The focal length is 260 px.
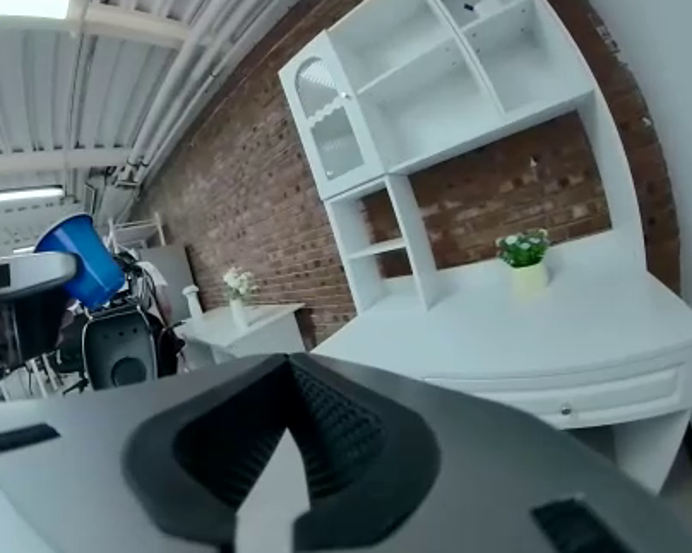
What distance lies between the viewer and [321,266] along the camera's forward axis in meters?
1.562

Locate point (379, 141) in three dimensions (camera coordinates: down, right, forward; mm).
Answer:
(-486, 138, 872)

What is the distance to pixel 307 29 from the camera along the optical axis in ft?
3.542

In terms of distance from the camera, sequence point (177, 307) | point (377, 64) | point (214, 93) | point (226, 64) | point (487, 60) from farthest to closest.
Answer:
point (177, 307) → point (214, 93) → point (226, 64) → point (377, 64) → point (487, 60)

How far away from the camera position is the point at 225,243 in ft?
6.690

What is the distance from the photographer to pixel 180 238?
250.9 centimetres

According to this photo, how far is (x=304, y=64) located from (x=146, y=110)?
86.50 inches

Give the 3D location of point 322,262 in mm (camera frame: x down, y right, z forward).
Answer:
(-80, -135, 1546)

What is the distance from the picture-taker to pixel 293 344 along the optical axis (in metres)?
1.589

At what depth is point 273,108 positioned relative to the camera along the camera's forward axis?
4.506 ft

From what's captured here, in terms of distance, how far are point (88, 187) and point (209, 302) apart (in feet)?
7.885

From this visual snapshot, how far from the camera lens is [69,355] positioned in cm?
204.5

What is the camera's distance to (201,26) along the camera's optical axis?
89.6cm

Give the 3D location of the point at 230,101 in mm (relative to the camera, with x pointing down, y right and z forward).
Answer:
(-1328, -848, 1547)

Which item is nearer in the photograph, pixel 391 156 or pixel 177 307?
pixel 391 156

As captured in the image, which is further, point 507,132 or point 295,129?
point 295,129

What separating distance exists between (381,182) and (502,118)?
0.448 meters

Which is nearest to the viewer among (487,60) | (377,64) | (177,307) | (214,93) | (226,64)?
(487,60)

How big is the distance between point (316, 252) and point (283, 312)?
430mm

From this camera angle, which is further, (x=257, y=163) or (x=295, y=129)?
(x=257, y=163)

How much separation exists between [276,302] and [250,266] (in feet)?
1.165

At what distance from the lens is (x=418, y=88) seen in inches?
35.18

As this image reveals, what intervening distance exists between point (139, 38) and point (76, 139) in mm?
1731
